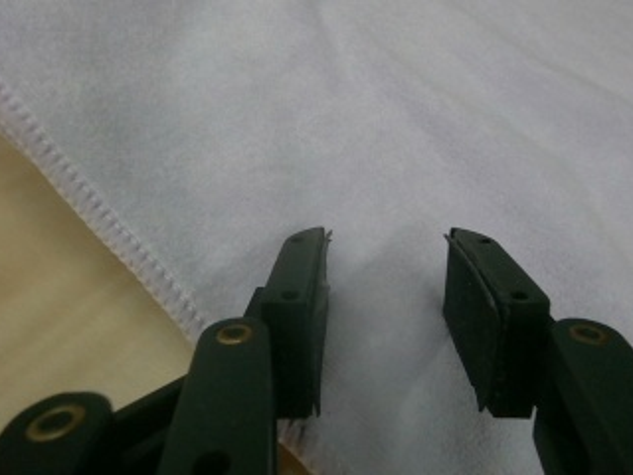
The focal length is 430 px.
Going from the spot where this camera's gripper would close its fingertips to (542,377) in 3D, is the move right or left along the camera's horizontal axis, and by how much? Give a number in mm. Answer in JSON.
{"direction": "right", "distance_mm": 21}

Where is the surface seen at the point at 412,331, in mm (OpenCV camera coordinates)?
(24, 24, 107)

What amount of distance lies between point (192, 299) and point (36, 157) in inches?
2.05

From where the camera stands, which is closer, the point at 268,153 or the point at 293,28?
the point at 268,153

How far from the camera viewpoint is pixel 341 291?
113 mm

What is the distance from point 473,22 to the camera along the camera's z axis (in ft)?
0.645

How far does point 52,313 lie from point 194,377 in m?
0.062

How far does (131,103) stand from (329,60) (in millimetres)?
78

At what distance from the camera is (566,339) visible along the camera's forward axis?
65 millimetres

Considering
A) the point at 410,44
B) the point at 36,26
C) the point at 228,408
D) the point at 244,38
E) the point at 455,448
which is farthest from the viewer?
the point at 410,44

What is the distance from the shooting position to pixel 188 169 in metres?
0.116

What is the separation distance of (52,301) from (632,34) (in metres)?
0.285

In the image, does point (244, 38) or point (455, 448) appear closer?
point (455, 448)

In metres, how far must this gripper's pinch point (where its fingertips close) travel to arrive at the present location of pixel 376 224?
0.021

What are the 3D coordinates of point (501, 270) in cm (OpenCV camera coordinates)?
(3.6, 0.6, 8.1)

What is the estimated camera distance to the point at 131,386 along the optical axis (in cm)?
10.1

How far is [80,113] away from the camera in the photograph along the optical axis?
0.370 feet

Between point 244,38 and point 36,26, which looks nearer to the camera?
point 36,26

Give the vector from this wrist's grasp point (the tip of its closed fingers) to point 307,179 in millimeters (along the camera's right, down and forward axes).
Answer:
(-20, -26, 21)

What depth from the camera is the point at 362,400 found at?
3.81 inches

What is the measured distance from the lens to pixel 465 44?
0.630 ft

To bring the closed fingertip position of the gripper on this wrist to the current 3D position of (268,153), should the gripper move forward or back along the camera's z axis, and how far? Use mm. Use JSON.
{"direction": "forward", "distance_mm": 20}

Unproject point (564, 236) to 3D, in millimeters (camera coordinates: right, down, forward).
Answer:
(87, 0, 145)

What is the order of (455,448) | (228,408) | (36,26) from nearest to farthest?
(228,408) → (455,448) → (36,26)

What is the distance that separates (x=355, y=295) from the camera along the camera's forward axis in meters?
0.113

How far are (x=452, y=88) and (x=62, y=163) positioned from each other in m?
0.145

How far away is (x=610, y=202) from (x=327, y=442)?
0.148 meters
